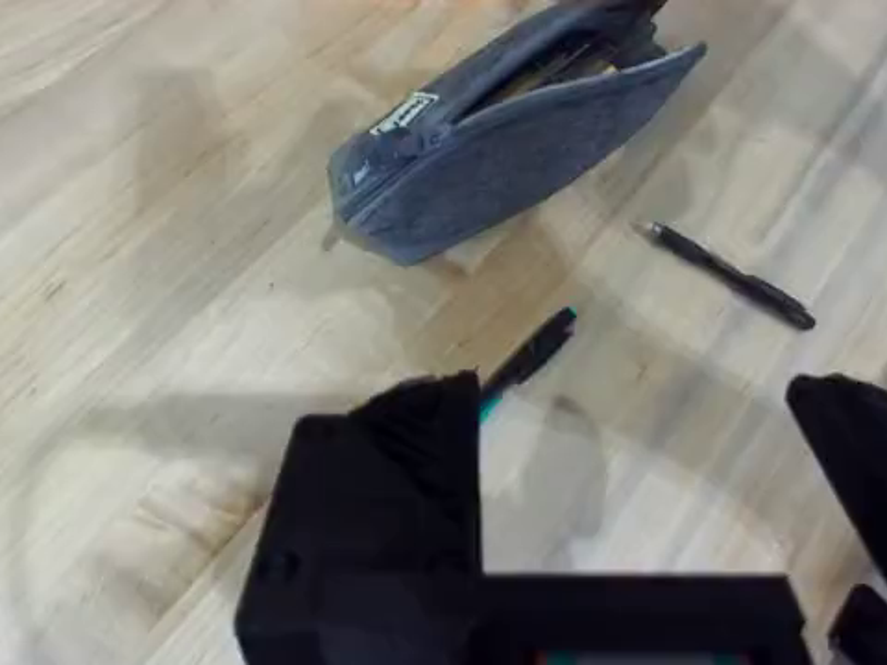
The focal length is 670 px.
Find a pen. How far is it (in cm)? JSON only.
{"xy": [692, 252], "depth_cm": 44.1}
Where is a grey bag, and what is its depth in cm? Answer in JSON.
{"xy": [490, 139], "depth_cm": 32.3}
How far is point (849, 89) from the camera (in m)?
0.52
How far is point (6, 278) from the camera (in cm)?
32.6
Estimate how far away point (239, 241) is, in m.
0.36
